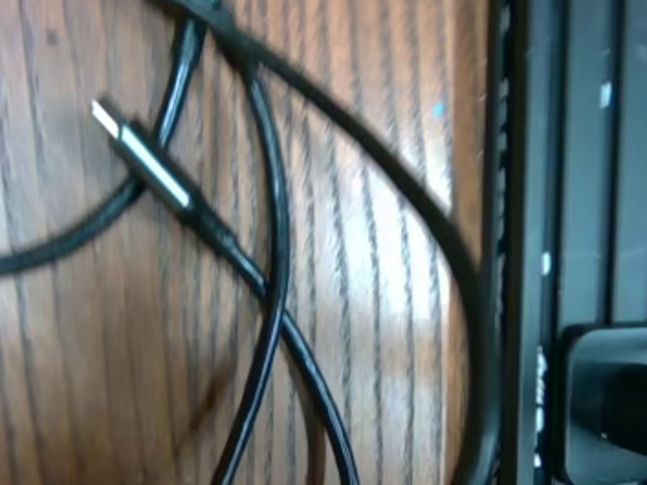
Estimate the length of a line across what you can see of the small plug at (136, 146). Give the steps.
Actual span ≈ 3.1 cm
Edges: (96, 99), (188, 206)
Apparent span = √((188 - 96)² + (206 - 99)²) = 141 px
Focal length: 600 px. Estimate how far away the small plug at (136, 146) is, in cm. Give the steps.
Distance from the camera = focal length · actual span / apparent span = 600 · 3.1 / 141 = 13.2 cm
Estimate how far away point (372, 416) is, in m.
0.170
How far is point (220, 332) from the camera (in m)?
0.152
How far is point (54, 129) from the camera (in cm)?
13.4
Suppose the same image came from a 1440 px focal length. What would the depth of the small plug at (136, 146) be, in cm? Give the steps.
Distance from the camera = focal length · actual span / apparent span = 1440 · 3.1 / 141 = 31.7 cm
